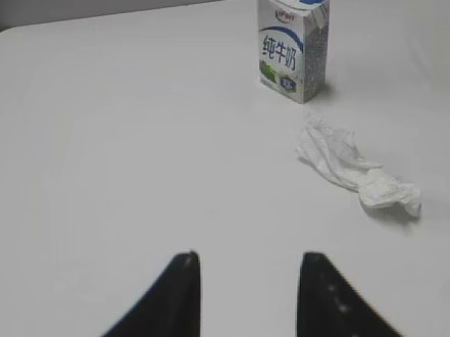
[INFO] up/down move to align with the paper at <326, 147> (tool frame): 8.8 centimetres down
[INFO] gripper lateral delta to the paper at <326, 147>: 8.0 centimetres right
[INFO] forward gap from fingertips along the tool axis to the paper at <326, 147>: 36.1 centimetres
